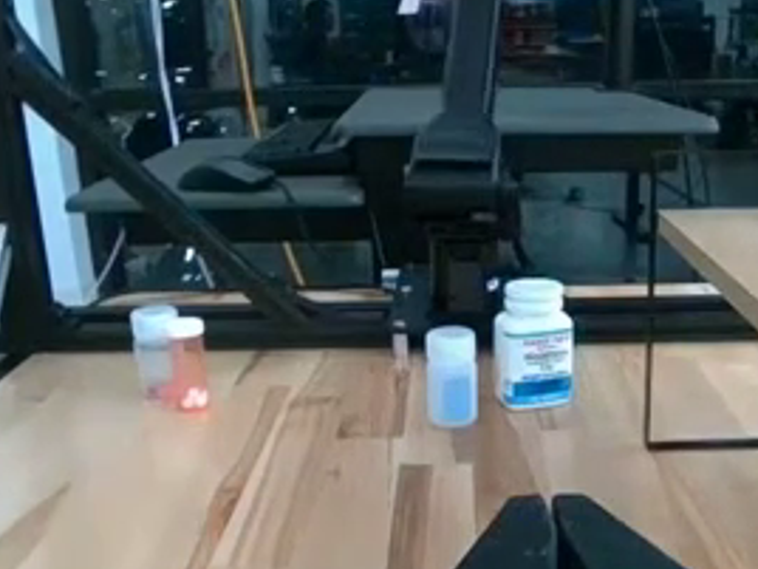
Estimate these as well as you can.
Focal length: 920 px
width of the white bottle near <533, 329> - 5.1 centimetres
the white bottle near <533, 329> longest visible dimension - 8.6 centimetres
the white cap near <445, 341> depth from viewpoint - 58.7 centimetres
